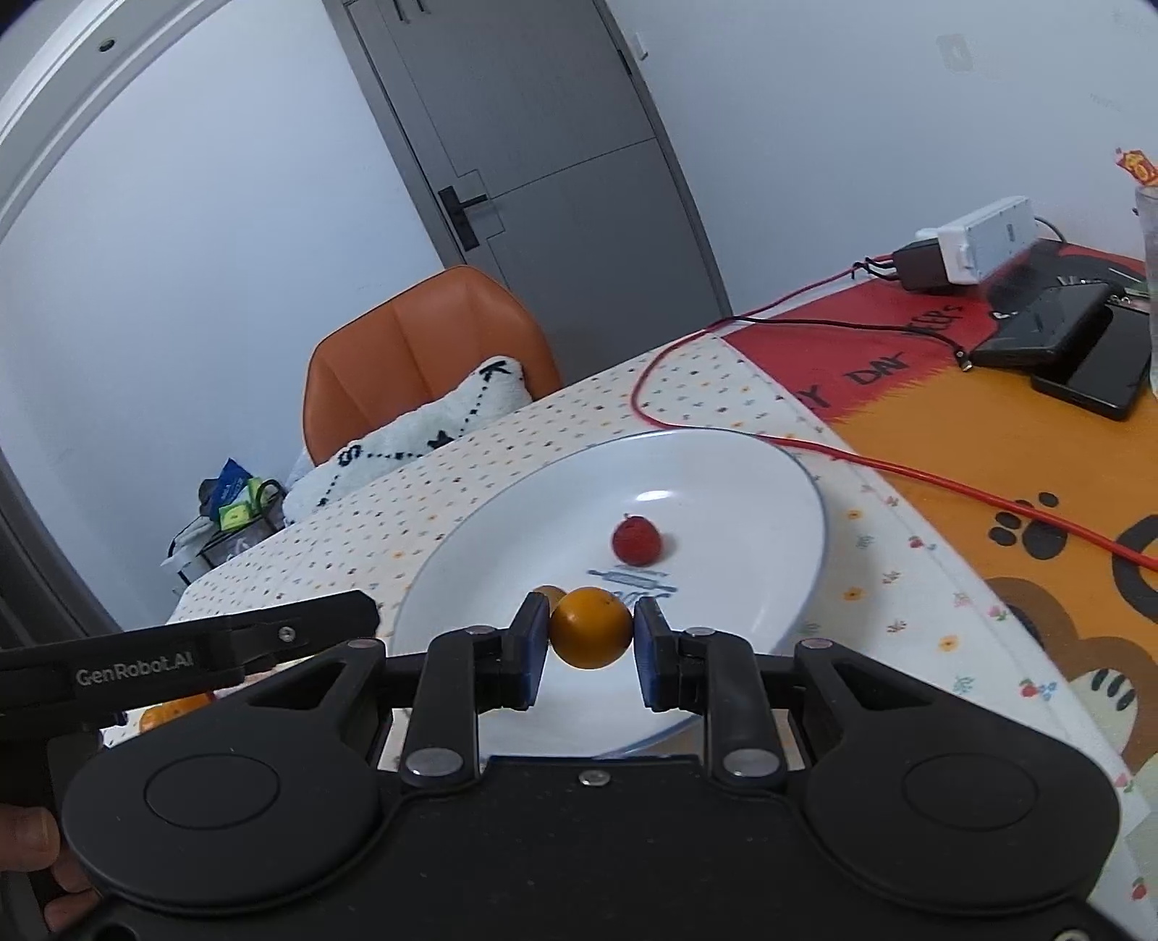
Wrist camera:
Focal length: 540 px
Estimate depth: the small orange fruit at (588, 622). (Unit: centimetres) Maybe 12.3 cm.
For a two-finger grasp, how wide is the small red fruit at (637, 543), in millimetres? Approximately 25 mm.
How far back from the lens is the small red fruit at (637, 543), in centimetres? 26.3 cm, roughly.
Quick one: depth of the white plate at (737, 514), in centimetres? Around 25.3 cm.
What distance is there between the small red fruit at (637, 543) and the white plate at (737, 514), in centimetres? Roughly 5.1 cm.
